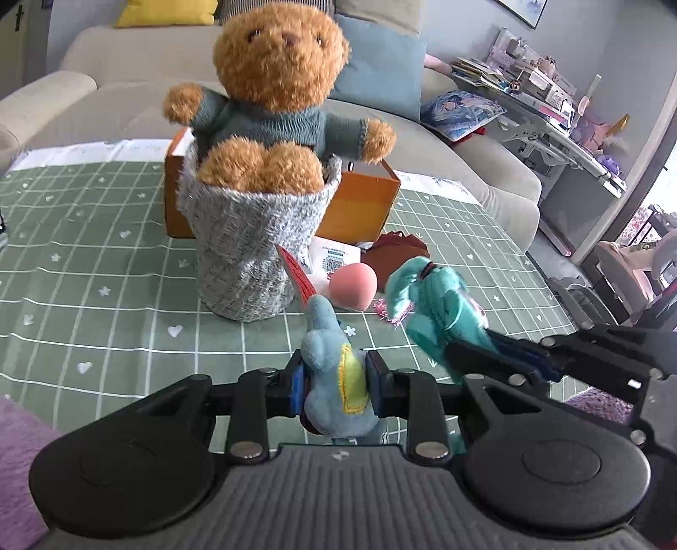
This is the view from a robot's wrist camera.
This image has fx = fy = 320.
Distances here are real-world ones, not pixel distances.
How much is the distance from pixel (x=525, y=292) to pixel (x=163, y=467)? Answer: 61.7 cm
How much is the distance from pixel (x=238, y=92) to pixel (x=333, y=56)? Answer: 8.5 cm
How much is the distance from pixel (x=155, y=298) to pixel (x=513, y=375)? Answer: 32.8 cm
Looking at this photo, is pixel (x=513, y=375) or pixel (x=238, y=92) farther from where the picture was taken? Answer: pixel (x=238, y=92)
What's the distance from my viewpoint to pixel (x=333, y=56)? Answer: 21.6 cm
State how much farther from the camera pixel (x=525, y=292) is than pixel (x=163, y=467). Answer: 47.9 cm
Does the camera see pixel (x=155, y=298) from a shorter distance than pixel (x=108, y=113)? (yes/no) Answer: yes
